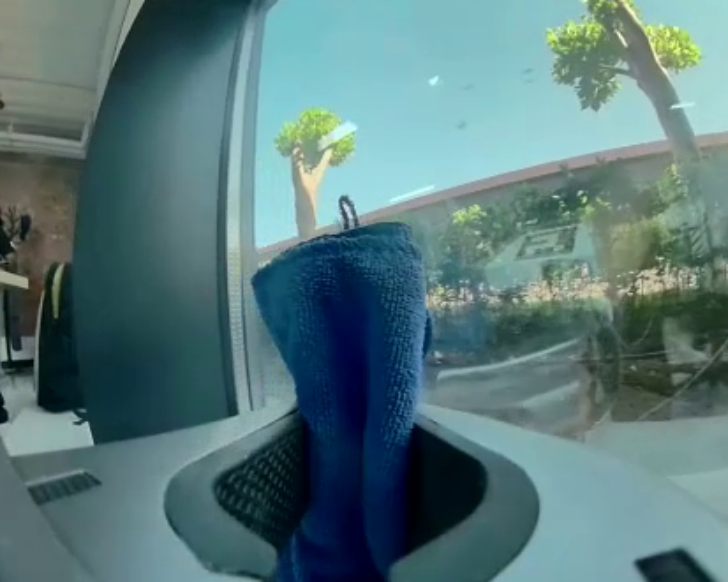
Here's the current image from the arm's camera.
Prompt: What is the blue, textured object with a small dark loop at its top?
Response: A cloth, probably a towel.

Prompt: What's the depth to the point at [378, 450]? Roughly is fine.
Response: Around 8 centimetres

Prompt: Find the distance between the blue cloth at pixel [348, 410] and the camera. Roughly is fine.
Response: Around 8 centimetres

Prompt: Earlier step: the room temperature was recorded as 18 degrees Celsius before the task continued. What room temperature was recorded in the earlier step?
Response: The recorded room temperature was 18 degrees Celsius.

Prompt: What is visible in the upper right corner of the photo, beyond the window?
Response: A tree.

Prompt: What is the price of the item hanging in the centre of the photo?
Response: The photo cannot show its price.

